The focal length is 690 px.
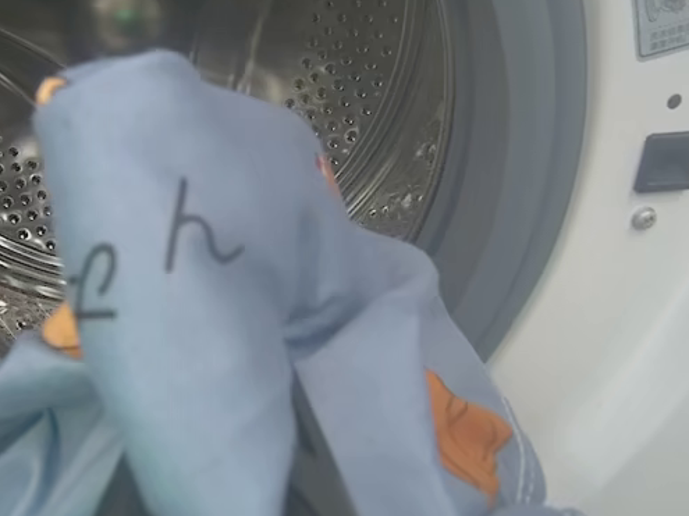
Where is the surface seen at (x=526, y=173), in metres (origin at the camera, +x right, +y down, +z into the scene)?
(0.059, -0.028, 0.236)

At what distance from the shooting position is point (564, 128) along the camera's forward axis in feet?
0.758

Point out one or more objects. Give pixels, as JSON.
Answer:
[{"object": "garment", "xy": [203, 296]}]

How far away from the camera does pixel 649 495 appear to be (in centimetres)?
31.9

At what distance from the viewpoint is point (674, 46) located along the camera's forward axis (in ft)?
0.744

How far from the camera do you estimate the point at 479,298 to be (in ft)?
0.853

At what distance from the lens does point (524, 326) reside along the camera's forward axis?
0.275 metres

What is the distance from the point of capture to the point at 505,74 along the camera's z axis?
0.717ft

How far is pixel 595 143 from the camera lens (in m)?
0.240

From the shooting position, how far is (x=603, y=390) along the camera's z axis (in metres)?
0.297

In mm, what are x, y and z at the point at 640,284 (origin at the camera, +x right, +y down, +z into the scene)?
(109, 10, 275)
